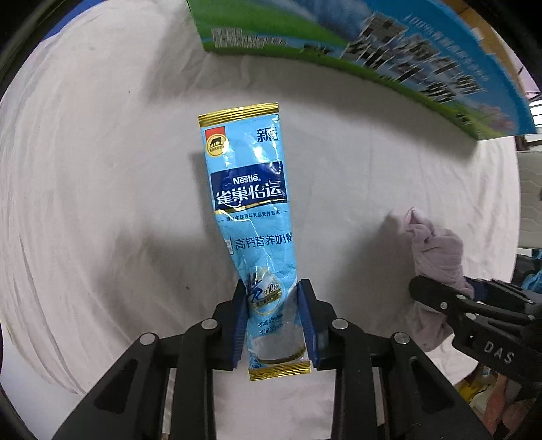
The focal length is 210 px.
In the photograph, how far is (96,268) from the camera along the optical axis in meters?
0.12

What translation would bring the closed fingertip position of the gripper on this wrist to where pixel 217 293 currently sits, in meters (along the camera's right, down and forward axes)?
(-0.037, 0.009, 0.003)

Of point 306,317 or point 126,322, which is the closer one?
point 306,317

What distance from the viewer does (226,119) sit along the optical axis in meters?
0.08

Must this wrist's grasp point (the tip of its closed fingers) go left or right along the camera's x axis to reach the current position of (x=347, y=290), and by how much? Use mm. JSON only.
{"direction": "right", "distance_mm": 56}

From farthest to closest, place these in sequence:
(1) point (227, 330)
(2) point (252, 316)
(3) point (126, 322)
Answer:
(3) point (126, 322), (2) point (252, 316), (1) point (227, 330)

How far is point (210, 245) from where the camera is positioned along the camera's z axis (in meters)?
0.13

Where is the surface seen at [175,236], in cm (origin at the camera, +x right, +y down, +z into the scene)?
(-6.6, 0.4, 13.0)

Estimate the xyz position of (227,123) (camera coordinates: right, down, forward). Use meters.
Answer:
(-0.020, -0.048, 0.083)

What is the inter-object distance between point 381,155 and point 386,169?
0.01m

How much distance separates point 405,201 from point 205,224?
15.7 centimetres

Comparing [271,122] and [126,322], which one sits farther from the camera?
[126,322]

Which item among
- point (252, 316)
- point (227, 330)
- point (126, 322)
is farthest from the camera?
point (126, 322)

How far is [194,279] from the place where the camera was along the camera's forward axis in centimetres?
13.2

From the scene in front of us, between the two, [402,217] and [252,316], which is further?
[402,217]

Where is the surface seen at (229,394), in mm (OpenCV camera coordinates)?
(-38, 145, 137)

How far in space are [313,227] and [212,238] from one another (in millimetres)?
68

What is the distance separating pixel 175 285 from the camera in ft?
0.43

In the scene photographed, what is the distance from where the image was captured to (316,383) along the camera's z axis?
0.14 m

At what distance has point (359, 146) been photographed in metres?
0.14

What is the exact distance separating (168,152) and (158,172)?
16mm

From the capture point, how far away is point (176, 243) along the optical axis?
0.13 metres

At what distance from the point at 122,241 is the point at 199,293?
2.85 inches

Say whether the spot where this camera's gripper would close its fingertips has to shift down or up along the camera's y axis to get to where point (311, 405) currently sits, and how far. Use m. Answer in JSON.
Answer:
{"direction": "down", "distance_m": 0.135}

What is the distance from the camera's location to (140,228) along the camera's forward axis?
0.13 metres

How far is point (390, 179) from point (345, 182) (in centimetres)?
4.2

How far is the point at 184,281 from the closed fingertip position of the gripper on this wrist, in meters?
0.06
